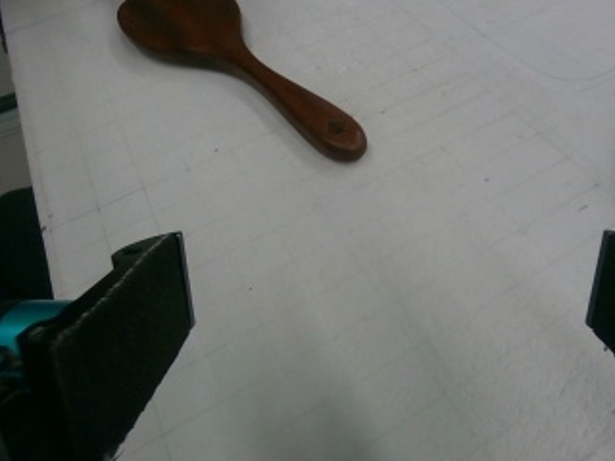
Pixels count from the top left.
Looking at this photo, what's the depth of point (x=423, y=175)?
The camera is separated from point (x=423, y=175) by 7.9 inches.
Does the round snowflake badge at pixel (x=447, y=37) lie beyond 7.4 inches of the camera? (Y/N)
I don't see the round snowflake badge anywhere in the frame.
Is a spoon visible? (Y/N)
Y
